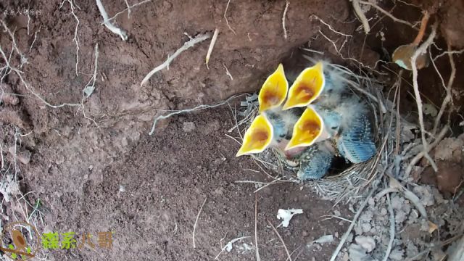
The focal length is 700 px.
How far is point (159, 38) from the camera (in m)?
0.385
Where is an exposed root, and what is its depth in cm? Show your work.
Location: (417, 90)
Edge pixels: (436, 22), (436, 170)
Apparent span = 170 - 22 = 148 px
Real span ≈ 7.5 cm
Distance from the camera = focal length * real span / apparent span = 700 * 7.5 / 148 = 35.5 cm
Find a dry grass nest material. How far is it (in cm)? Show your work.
Location: (355, 171)
Edge pixels: (252, 158), (403, 125)
Apparent span = sqrt((403 - 252)^2 + (158 - 125)^2) = 155 px
Real span ≈ 9.1 cm
Distance from the camera = focal length * real span / apparent span = 700 * 9.1 / 155 = 41.1 cm
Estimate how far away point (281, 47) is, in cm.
38.8
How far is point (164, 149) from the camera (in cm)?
42.5
